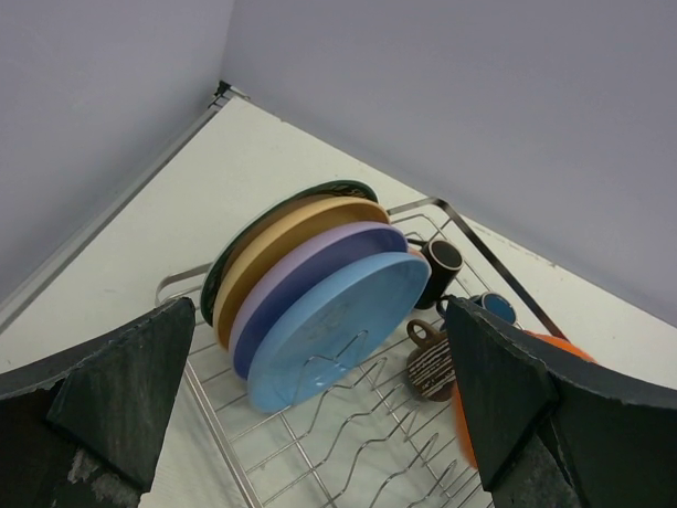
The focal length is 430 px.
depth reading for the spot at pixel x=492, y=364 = 10.7 centimetres
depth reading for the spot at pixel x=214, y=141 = 64.3 centimetres
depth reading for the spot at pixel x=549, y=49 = 59.4 centimetres
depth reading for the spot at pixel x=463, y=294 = 65.1 centimetres
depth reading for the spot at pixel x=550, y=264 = 79.7 centimetres
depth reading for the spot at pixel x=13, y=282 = 43.2 centimetres
